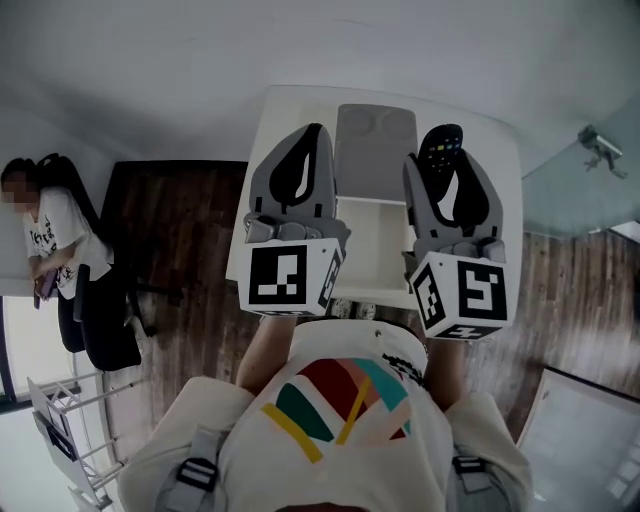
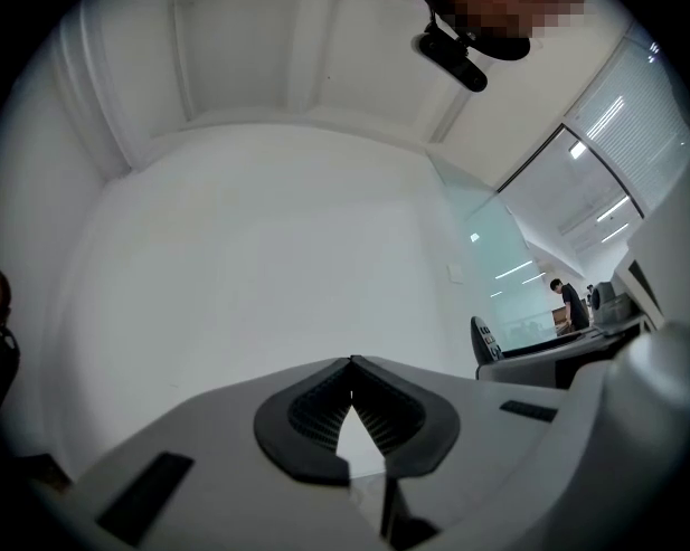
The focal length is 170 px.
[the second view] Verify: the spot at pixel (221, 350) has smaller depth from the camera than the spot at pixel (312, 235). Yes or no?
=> yes
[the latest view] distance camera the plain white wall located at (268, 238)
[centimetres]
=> 57
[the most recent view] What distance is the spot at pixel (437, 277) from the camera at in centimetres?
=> 66
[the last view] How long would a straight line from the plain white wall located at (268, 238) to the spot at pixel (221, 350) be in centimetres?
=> 39
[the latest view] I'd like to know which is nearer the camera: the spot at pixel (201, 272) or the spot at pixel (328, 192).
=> spot at pixel (201, 272)
